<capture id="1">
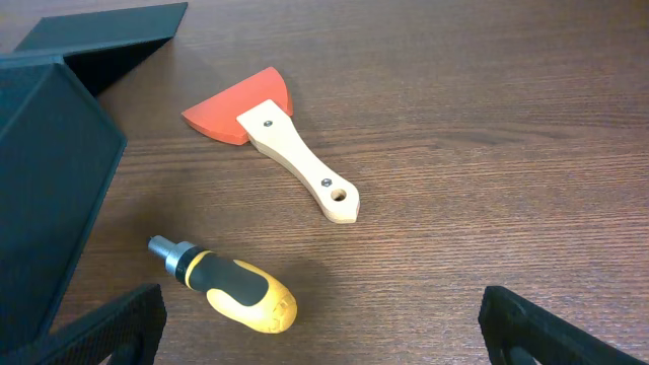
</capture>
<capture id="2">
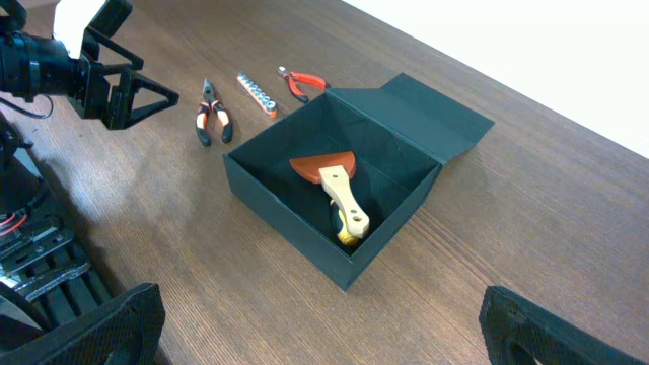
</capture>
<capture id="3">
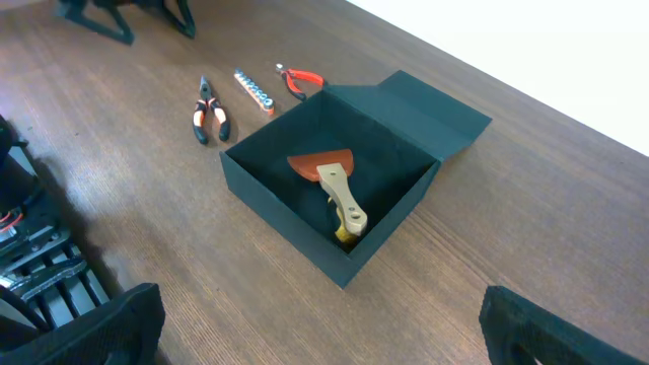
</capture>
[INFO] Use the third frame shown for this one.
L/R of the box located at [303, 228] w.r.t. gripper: left
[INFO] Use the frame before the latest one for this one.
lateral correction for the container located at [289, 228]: left
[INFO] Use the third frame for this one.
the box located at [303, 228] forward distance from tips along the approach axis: 22.2cm
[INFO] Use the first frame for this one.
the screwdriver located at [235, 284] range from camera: 17.4cm
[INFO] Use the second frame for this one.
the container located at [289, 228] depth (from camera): 37.9cm
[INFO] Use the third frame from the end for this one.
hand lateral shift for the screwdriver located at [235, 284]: left: 4.6cm
